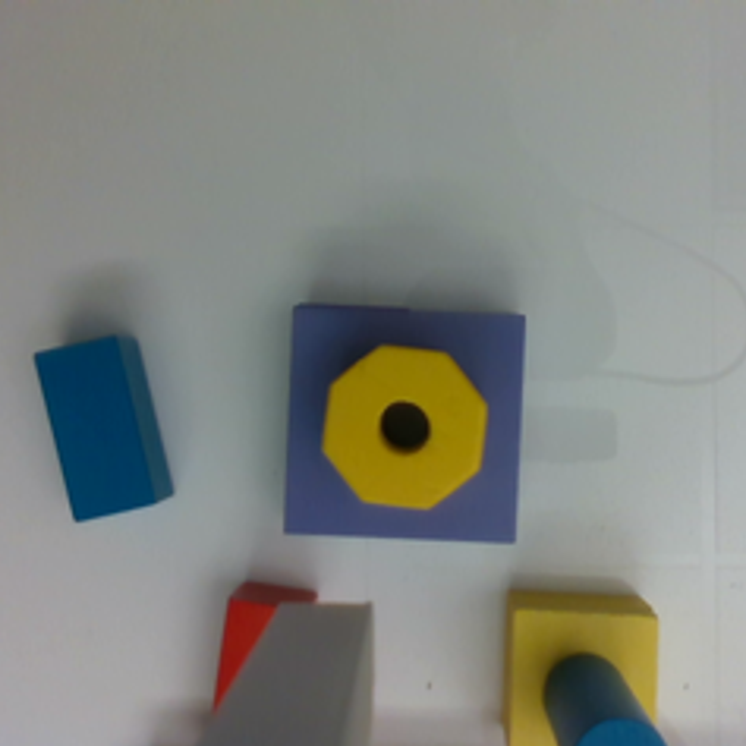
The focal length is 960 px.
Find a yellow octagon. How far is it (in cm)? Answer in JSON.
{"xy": [404, 429], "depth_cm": 32.1}
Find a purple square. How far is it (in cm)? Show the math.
Location: (489, 357)
Endpoints: (291, 418), (520, 428)
Apparent size = √((520 − 291)² + (428 − 418)²) = 229 px
True size ≈ 7.9 cm
Distance = focal length × true size / apparent size = 960 × 7.9 / 229 = 33.1 cm
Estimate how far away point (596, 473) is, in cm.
36.0
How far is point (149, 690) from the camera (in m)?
0.36
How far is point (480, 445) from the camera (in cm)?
30.3
